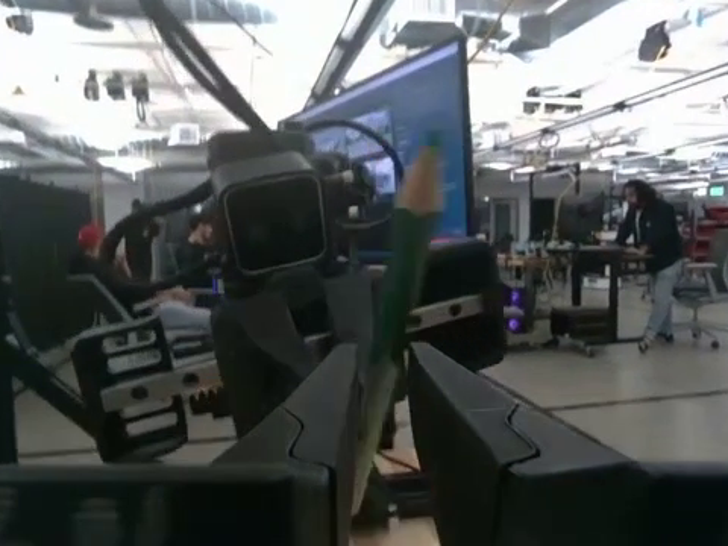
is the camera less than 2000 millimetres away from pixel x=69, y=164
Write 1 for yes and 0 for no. 0
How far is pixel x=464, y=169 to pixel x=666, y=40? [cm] about 458.1 centimetres
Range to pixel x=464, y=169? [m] about 0.921 metres
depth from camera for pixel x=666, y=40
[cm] about 436.7 centimetres
